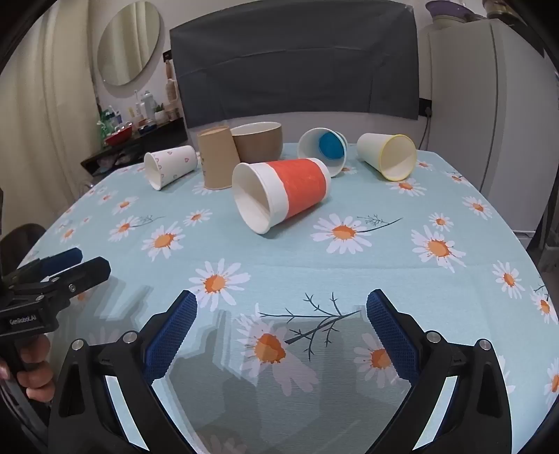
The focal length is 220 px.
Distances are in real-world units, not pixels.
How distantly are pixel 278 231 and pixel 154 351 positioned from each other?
0.172 meters

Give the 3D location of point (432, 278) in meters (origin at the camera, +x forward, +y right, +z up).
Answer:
(0.150, 0.134, -0.041)

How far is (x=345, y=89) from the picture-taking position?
29.60 inches

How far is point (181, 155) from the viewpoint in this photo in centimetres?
34.9

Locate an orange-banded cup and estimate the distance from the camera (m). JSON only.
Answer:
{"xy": [283, 192], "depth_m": 0.187}

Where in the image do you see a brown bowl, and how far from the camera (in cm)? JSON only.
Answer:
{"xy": [260, 141], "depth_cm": 31.4}

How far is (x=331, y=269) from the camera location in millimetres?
175

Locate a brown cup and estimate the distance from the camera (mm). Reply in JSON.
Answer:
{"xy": [217, 157], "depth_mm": 288}

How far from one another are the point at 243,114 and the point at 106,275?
984mm

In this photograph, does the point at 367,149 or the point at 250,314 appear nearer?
the point at 250,314

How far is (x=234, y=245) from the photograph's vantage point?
0.210 metres

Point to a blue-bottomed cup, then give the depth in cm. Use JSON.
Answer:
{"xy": [322, 149], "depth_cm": 34.8}

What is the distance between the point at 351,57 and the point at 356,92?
171mm

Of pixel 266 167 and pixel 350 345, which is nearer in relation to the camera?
pixel 350 345

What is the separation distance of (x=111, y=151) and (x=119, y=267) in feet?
3.415

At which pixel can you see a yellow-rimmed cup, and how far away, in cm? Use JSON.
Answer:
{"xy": [388, 155], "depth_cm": 27.1}

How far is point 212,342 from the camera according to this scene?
0.131 m

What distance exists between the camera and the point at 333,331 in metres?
0.131

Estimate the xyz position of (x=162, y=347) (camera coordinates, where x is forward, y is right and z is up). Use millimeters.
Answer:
(69, -47, -47)

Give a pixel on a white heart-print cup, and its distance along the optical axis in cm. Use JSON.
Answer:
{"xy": [171, 166], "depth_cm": 33.3}

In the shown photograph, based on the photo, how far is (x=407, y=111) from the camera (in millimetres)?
740

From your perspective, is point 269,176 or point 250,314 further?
point 269,176

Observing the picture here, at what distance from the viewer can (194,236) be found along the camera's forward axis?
22.9cm
